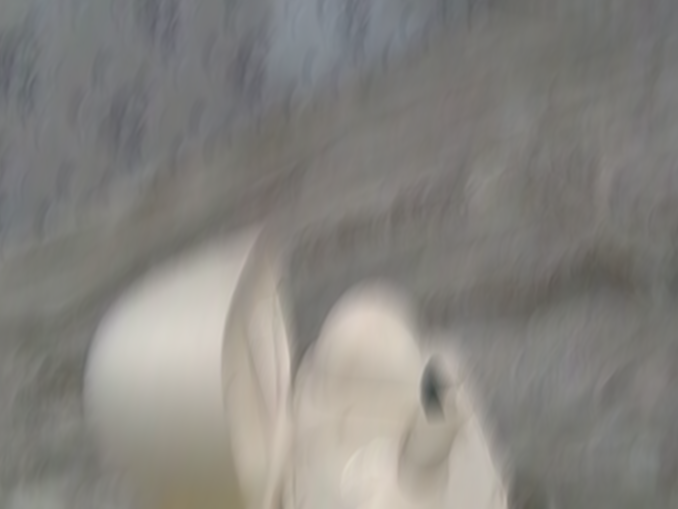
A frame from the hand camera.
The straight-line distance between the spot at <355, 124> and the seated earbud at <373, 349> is 20.7 inches.
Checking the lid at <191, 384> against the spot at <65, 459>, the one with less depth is the lid at <191, 384>.
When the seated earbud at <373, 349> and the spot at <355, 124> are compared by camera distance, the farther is the spot at <355, 124>.
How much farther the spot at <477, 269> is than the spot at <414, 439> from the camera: 13.1 inches.
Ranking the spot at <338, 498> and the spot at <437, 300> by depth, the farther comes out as the spot at <437, 300>.
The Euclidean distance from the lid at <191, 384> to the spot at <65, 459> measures 12.7 inches.
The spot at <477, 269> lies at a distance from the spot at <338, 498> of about 13.8 inches.
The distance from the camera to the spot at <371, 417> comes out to 3.1 inches.
